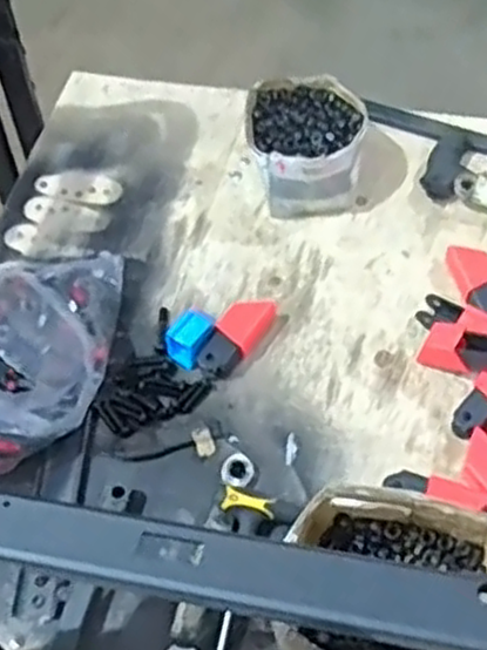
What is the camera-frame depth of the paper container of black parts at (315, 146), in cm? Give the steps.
Edges: (309, 76), (308, 215)
Actual size parallel to the image plane ≈ 13.8 cm
Size in the image = √((309 − 308)² + (215 − 76)²) = 139 px
Focal length ≈ 860 px
Depth = focal length × actual size ÷ size in the image = 860 × 13.8 ÷ 139 = 85.4 cm
